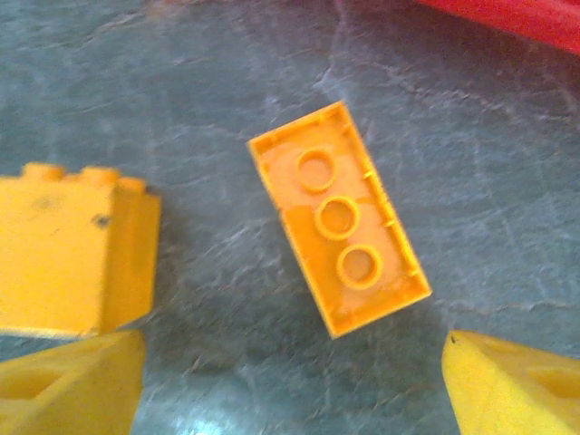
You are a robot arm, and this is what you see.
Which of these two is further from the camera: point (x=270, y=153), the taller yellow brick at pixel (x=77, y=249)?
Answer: Point (x=270, y=153).
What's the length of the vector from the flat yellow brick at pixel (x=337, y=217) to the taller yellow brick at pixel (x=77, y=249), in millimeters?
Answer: 70 millimeters.
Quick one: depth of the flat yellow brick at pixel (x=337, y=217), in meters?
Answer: 0.107 meters.
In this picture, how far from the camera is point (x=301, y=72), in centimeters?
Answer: 12.2 centimeters.
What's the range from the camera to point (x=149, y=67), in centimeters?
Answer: 12.3 centimeters.
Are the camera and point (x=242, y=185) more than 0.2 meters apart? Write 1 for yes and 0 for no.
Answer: 0
